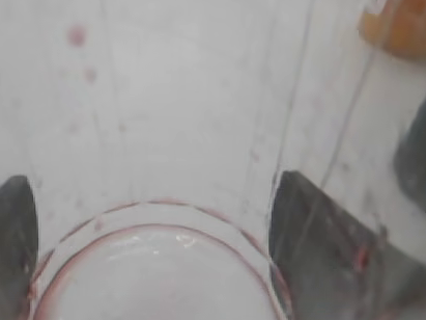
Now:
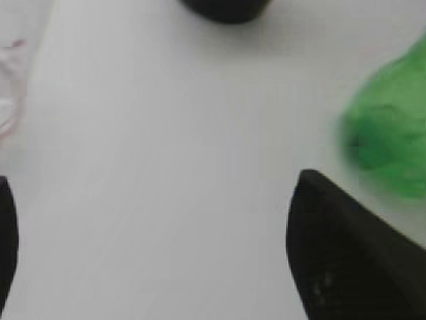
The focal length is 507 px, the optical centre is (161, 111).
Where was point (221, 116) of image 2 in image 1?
out of view
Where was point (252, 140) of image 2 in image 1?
out of view
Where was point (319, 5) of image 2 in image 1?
out of view
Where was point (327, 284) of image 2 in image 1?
on the gripper
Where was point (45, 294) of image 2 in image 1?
out of view
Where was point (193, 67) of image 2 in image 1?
out of view
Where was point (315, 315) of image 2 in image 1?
on the gripper
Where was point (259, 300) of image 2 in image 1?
out of view
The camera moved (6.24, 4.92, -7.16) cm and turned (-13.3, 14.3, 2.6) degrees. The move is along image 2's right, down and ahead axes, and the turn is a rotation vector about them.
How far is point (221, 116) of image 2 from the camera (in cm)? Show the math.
In image 1: out of view, so can't triangulate
Depth by eye ≈ 23.4 cm
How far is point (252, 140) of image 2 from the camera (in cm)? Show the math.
In image 1: out of view, so can't triangulate
Depth by eye ≈ 23.0 cm
